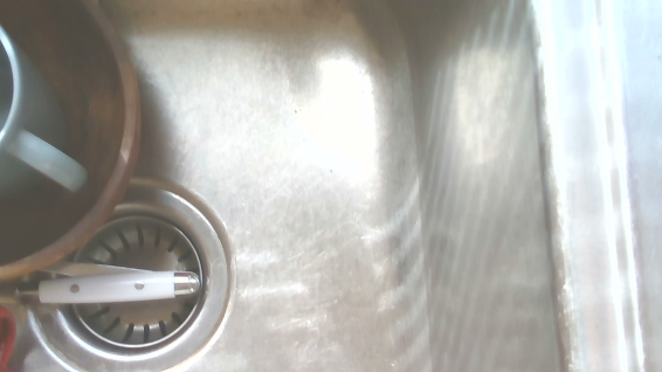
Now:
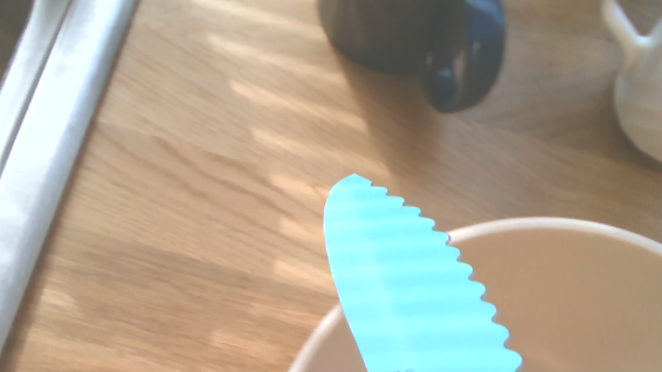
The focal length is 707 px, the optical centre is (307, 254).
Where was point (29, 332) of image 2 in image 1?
out of view
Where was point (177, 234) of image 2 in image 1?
out of view
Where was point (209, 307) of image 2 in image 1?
out of view
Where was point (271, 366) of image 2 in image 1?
out of view
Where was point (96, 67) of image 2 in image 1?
out of view
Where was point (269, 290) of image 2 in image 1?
out of view
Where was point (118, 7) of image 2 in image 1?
out of view
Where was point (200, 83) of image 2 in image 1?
out of view
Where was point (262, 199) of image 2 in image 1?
out of view
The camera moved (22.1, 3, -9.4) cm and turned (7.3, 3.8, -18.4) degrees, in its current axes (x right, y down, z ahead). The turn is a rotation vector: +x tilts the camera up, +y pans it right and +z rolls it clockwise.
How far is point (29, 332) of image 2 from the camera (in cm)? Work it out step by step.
Same point in image 1: out of view, so can't triangulate
Depth ≈ 30.2 cm
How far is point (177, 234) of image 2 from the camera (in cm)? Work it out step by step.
Same point in image 1: out of view, so can't triangulate
Depth ≈ 31.5 cm
